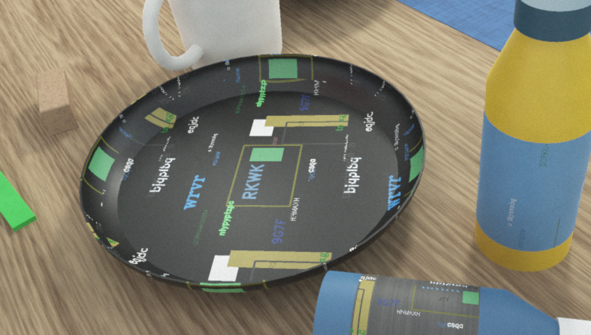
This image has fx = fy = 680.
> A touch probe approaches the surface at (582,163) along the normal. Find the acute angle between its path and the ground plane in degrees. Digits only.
1
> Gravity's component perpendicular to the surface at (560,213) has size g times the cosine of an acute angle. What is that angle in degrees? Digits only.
90
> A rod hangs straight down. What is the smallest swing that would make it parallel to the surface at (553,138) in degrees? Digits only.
0
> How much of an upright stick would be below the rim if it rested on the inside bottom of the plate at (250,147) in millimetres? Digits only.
20
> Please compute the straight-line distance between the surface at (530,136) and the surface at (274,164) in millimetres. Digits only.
168
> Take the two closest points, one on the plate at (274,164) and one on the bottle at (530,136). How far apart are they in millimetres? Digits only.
30
